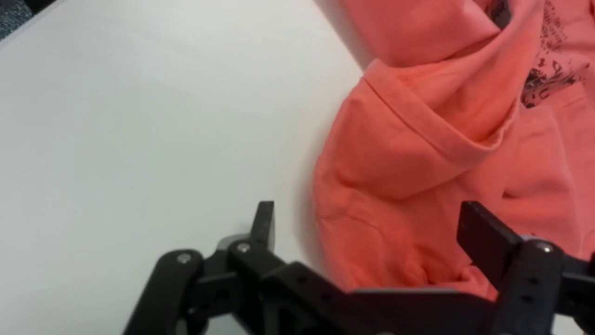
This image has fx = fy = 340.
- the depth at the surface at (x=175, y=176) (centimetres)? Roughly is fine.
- approx. 18 centimetres
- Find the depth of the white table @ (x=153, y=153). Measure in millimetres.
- approx. 176 millimetres
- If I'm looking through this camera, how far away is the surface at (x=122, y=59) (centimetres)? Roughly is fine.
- approx. 17 centimetres
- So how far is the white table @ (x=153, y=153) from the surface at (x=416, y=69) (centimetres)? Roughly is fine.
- approx. 15 centimetres
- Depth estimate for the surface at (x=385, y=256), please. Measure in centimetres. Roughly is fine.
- approx. 21 centimetres
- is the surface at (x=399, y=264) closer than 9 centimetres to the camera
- no
